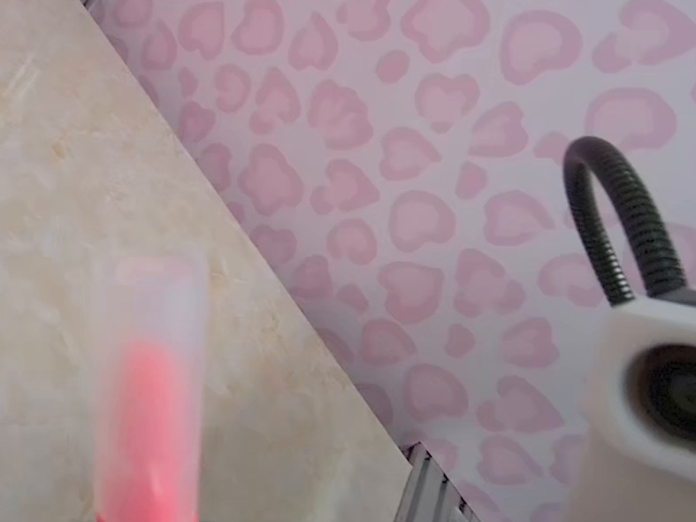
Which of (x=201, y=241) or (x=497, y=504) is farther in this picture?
(x=497, y=504)

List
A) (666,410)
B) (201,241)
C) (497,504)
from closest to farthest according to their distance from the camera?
1. (666,410)
2. (201,241)
3. (497,504)

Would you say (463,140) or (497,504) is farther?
(497,504)

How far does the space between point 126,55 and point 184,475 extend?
0.839 m

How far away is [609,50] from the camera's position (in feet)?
2.255

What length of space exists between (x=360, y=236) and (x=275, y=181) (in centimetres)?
12.6

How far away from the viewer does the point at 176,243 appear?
599 millimetres

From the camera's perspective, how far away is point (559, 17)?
2.263 ft

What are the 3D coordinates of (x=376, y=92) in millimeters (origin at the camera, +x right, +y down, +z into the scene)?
(28, -188, 744)

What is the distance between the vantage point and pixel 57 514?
33.0 centimetres

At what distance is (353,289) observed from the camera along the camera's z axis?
0.797m

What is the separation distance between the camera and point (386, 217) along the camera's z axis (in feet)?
2.528

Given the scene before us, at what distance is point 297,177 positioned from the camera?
0.785 meters

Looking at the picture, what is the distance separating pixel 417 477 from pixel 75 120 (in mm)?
534

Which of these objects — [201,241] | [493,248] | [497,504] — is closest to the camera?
[201,241]

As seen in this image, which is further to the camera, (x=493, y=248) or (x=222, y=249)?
(x=493, y=248)

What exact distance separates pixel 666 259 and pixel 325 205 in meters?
0.612

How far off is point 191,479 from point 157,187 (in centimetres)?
59.1

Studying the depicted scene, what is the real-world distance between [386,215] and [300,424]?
0.275 meters

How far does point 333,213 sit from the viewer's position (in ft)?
2.576

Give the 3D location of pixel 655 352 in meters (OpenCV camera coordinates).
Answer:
(0.063, 0.018, 0.162)

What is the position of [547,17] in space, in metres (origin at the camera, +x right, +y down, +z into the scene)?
(0.190, -0.235, 0.692)

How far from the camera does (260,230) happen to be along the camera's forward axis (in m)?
0.812
